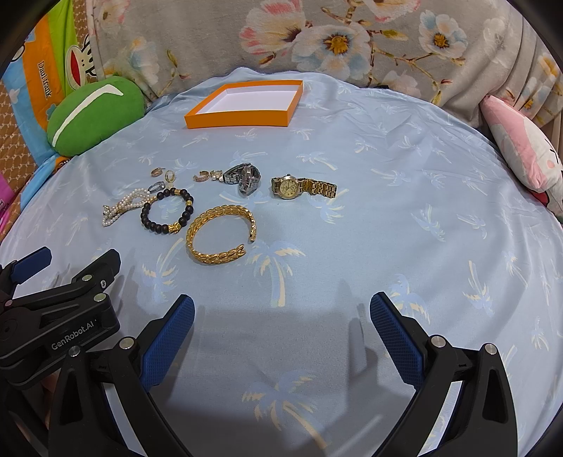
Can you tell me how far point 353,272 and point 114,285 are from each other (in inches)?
7.55

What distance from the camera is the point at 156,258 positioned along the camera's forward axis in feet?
0.52

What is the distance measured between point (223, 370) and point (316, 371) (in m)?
0.05

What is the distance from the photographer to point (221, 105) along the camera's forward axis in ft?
1.43

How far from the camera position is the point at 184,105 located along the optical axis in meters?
0.47

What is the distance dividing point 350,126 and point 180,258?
349 millimetres

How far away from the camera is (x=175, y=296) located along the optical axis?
137 mm

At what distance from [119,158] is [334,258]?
41.8cm

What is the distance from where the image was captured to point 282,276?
0.15m

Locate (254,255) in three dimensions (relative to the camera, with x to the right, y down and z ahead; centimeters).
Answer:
(-2.1, 1.4, 16.0)

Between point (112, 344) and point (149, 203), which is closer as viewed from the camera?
point (112, 344)

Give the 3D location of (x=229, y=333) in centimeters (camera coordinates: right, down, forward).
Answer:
(-3.2, 5.9, 12.0)

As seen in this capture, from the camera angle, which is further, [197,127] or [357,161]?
[197,127]

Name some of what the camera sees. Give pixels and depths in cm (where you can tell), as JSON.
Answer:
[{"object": "green cushion", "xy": [95, 116]}, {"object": "gold cuff", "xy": [221, 232], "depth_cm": 17.7}, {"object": "pearl strand", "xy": [123, 206]}, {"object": "dark bead bracelet", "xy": [167, 210]}, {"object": "silver watch", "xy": [245, 179], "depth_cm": 20.2}, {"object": "small silver ring", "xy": [157, 185]}]

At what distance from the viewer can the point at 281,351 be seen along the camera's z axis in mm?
113

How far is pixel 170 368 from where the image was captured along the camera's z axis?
0.10 metres

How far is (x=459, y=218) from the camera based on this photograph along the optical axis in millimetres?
189

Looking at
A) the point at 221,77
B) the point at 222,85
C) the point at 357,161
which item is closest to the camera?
the point at 357,161
